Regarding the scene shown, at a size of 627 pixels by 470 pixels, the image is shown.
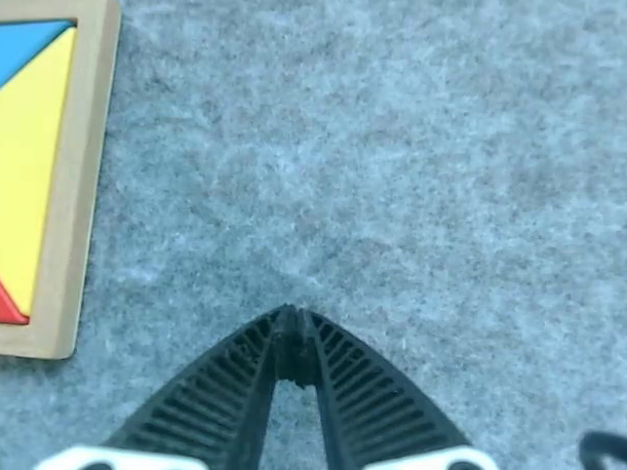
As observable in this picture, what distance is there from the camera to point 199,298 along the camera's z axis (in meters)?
0.14

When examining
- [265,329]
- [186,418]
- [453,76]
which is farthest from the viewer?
[453,76]

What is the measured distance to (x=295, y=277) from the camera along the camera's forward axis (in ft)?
0.45

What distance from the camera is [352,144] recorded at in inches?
5.55

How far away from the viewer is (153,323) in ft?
0.47

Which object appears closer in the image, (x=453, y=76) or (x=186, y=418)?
(x=186, y=418)

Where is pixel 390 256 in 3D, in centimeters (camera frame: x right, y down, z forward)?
(2.2, 0.6, 13.4)

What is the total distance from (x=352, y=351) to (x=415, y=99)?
0.08 metres

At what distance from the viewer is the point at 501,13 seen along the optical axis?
14.0 centimetres

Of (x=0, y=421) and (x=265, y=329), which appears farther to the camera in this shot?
(x=0, y=421)

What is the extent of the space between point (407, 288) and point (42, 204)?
0.374ft

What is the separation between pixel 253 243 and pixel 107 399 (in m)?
0.07

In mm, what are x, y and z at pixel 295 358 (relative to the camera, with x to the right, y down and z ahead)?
(-5, 32, 119)

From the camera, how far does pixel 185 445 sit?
0.273ft

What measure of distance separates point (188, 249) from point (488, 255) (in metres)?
0.09

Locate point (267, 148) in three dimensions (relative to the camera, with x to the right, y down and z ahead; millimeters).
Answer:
(-14, -27, 145)

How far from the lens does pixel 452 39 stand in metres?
0.14

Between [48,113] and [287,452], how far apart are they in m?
0.13

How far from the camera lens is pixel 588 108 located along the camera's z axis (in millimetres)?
131

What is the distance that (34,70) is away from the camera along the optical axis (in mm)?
153

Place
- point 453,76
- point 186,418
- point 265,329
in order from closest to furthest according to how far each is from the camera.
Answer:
point 186,418 → point 265,329 → point 453,76

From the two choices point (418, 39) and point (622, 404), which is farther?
point (418, 39)
